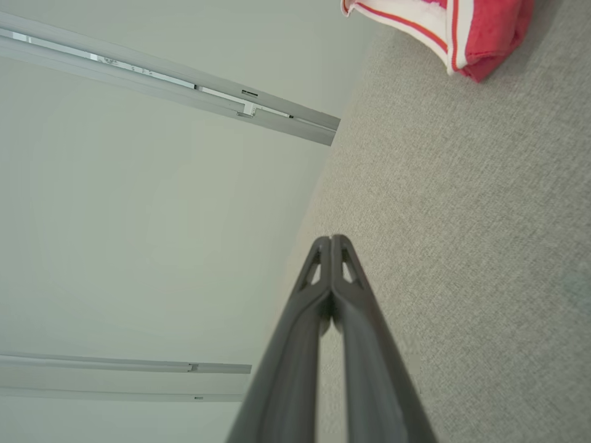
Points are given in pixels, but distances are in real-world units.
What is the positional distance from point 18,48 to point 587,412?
913 mm

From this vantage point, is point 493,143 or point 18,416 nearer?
point 493,143

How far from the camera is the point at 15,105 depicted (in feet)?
2.153

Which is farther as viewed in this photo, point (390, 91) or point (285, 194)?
point (285, 194)

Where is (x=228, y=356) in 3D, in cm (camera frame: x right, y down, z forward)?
(-26.0, 52.3, 120.1)

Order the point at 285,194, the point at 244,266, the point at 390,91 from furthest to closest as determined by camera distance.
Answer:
the point at 244,266
the point at 285,194
the point at 390,91

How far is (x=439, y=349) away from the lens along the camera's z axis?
0.171 meters

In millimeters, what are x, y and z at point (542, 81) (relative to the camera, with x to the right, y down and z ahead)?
(122, -69, 138)

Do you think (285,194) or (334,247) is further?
(285,194)

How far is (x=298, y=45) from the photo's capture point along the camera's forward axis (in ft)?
2.159

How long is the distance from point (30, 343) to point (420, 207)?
124.4 cm

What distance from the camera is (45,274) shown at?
2.926ft

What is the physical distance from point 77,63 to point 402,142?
69.8cm

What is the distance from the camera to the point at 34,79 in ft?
2.082

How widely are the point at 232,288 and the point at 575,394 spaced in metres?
0.966

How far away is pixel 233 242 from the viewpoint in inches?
35.88

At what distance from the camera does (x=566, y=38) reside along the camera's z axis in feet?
0.425

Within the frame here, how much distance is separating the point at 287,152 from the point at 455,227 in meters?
0.643

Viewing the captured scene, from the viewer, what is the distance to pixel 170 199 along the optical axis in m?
0.814

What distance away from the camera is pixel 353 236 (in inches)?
11.36

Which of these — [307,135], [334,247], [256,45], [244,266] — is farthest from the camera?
[244,266]

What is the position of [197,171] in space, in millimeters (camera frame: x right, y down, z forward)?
(-246, -124, 784)

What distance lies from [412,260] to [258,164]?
638 mm
